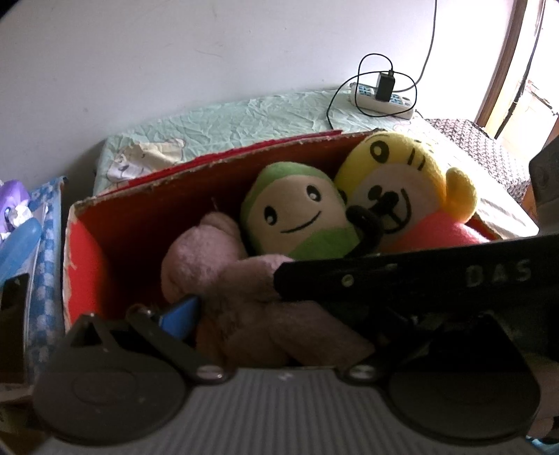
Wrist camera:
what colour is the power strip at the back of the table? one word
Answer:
White
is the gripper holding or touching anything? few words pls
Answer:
Can't tell, maybe the pink plush
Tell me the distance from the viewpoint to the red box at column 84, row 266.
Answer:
133 mm
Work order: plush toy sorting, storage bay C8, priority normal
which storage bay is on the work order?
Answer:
The work order lists storage bay C8.
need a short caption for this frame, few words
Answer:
Stuffed toys in a red box
